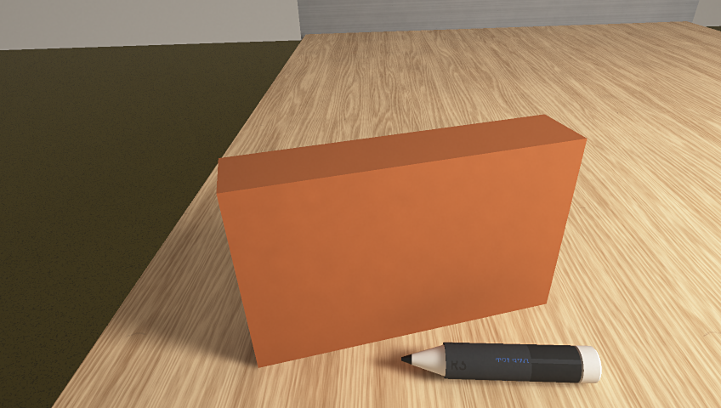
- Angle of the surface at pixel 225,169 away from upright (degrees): 90
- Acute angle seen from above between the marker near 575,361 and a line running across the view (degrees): 4
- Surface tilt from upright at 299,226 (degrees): 0
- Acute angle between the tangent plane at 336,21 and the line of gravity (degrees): 0
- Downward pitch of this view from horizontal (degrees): 32
